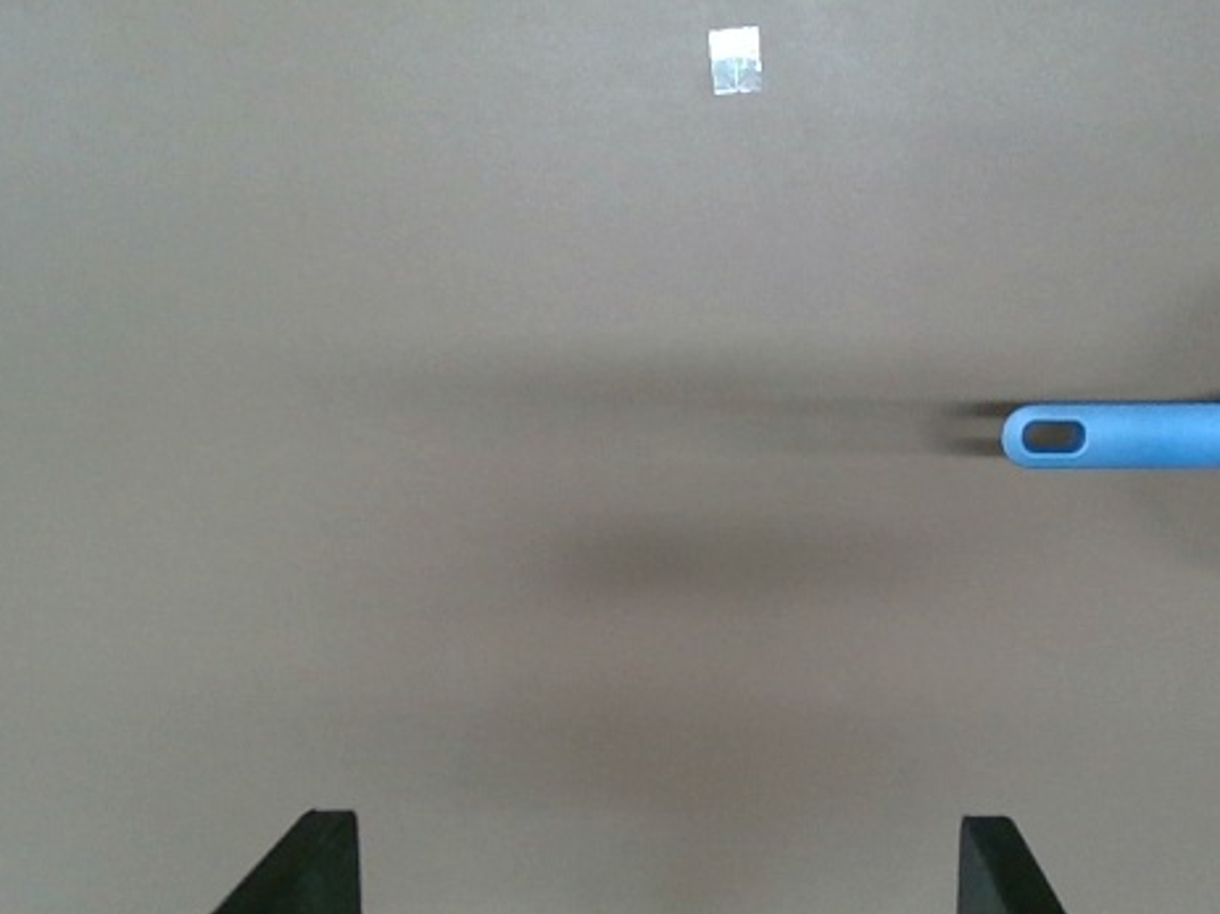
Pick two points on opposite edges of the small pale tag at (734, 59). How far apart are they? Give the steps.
Actual span ≈ 3.1 cm
Endpoints: (732, 27), (738, 93)
Span in pixels = √((738 - 732)² + (93 - 27)²) = 66 px
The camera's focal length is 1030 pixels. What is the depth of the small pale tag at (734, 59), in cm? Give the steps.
Depth = focal length × actual span / span in pixels = 1030 × 3.1 / 66 = 48.4 cm
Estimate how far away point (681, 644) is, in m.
0.586
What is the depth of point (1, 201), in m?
0.531
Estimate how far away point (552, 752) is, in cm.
60.7
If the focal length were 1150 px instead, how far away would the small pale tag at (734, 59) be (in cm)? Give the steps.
Depth = focal length × actual span / span in pixels = 1150 × 3.1 / 66 = 54.0 cm
